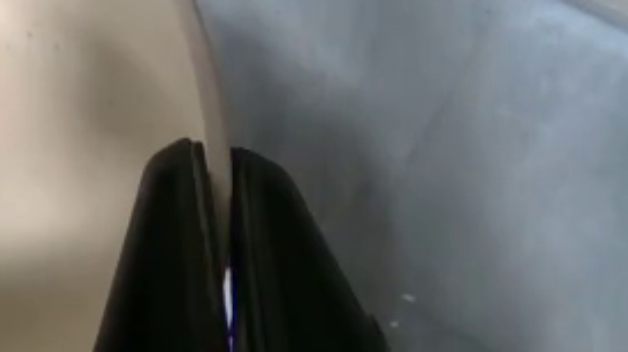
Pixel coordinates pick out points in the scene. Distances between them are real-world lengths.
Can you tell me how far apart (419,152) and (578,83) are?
0.128 m

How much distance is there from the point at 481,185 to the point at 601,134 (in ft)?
0.308

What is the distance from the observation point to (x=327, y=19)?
2.162 feet

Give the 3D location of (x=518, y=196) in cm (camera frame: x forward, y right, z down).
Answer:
(64.5, 15.8, 1.7)

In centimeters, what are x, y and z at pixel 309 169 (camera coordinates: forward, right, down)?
(66.2, -0.6, -0.6)

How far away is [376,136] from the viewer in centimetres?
65.5

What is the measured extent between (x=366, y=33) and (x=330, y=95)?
5.9 centimetres

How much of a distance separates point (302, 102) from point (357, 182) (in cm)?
8.3

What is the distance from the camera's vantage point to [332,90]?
2.160ft

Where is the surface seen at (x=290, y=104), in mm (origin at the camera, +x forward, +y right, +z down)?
(662, -22, -62)

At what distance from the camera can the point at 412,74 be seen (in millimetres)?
653

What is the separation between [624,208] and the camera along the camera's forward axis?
0.636 m

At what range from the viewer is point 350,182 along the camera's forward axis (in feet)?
2.157

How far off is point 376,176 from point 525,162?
0.378 ft

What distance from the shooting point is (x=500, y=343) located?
64.5 cm

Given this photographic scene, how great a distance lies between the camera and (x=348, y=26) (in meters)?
0.657

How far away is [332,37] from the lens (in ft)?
2.161
